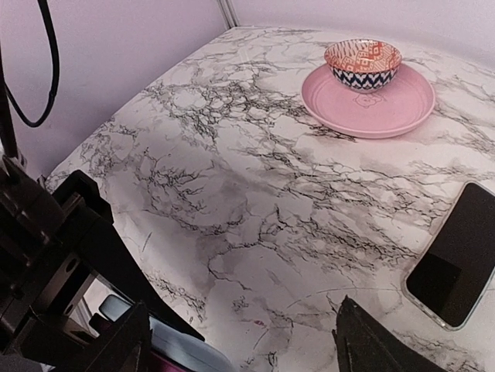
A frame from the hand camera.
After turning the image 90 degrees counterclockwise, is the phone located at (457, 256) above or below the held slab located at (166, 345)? Above.
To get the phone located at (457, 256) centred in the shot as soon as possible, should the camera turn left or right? Right.
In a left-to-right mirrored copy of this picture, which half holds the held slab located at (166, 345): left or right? Right.
